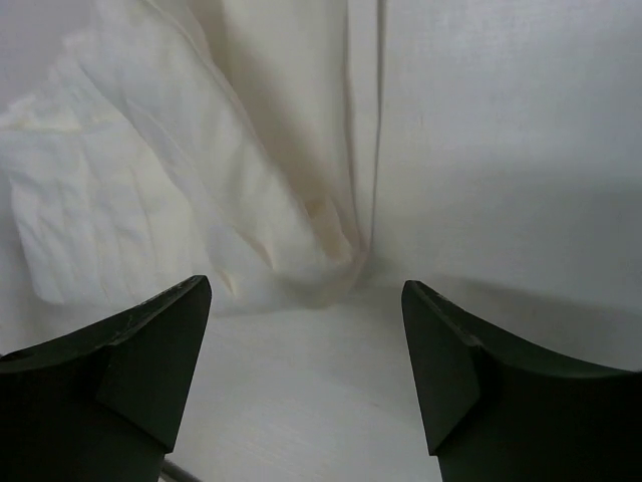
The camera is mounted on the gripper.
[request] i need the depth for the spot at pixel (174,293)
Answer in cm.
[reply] It's roughly 12.7 cm from the lens.
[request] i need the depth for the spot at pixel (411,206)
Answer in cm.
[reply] It's roughly 18.1 cm from the lens.
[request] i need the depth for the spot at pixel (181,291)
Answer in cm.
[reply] It's roughly 12.9 cm from the lens.
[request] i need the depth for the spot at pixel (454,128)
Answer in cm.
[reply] It's roughly 16.2 cm from the lens.
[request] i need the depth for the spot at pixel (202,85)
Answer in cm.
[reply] It's roughly 18.4 cm from the lens.
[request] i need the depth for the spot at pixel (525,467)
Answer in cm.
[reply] It's roughly 6.9 cm from the lens.
